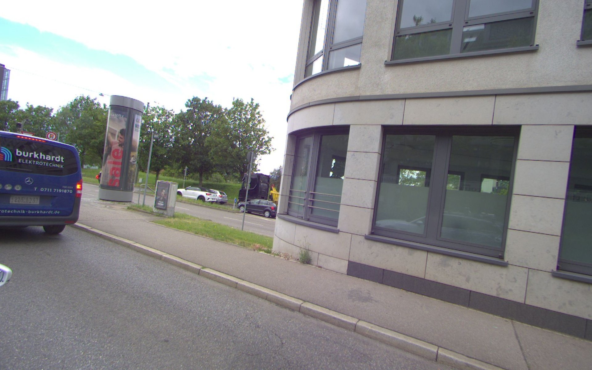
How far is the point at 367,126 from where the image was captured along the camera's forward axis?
226 inches

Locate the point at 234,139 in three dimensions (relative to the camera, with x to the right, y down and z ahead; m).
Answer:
(-6.57, -5.44, 31.79)

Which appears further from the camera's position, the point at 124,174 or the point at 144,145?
the point at 144,145

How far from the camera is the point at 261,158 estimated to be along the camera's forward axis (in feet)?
118

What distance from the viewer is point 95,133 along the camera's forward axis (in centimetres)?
4101

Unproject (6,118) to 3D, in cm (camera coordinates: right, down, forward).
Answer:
(-4623, -1145, 4841)

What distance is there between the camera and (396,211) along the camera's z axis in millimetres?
5602

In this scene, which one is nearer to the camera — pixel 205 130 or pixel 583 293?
pixel 583 293

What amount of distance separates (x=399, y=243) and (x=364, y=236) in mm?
659

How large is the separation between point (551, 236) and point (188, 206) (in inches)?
932

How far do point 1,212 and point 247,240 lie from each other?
5910 millimetres

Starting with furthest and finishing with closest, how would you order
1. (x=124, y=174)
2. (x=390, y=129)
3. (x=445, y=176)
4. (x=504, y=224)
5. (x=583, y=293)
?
(x=124, y=174), (x=390, y=129), (x=445, y=176), (x=504, y=224), (x=583, y=293)

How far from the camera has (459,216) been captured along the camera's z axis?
200 inches

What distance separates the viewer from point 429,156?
929cm

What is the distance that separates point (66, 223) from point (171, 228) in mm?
2720

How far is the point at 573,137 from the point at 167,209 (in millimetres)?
10493

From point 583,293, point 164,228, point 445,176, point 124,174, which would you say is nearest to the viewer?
point 583,293

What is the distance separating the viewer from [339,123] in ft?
19.8

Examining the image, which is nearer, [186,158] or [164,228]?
[164,228]

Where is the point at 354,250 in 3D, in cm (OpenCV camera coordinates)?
(107, 103, 568)

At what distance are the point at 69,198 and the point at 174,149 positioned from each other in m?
37.1

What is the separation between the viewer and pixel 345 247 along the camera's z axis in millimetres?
5797

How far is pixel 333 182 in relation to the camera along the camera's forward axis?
6406 millimetres
